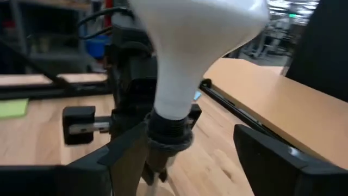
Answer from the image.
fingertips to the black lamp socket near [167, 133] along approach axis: 4 centimetres
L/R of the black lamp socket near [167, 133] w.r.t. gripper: Left
